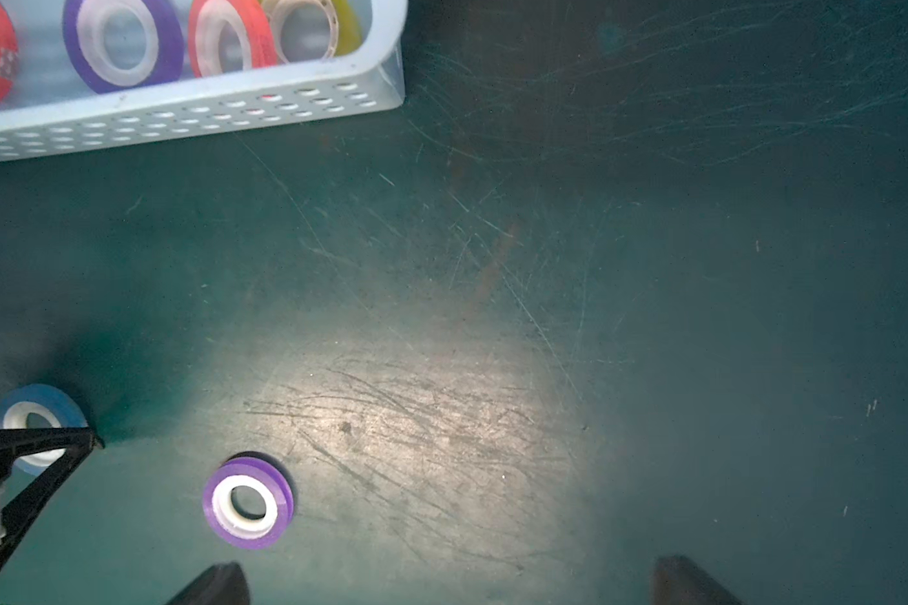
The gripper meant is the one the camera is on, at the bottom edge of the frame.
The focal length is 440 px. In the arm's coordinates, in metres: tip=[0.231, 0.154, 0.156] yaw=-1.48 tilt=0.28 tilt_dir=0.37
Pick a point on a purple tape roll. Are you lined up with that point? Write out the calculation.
Purple tape roll: at (249, 533)
Going straight down, the gripper lands at: (463, 395)
Gap right in the picture ≈ -0.129 m
Gap up in the picture ≈ -0.085 m
Picture right, in the arm's axes = (cos(yaw), sin(yaw)) = (cos(-1.48), sin(-1.48)) = (0.091, -0.996)
Picture up, in the arm's axes = (-sin(yaw), cos(yaw)) = (0.996, 0.091)
Move = gap right · picture right + gap up · picture up = -0.129 · (0.091, -0.996) + (-0.085) · (0.996, 0.091) = (-0.096, 0.121) m
Target = tip + move = (0.231, 0.154) + (-0.096, 0.121) = (0.135, 0.275) m
Length of the move = √((-0.096)² + 0.121²) = 0.154 m
Lined up (within 0.02 m)? 0.154 ≥ 0.02, so no
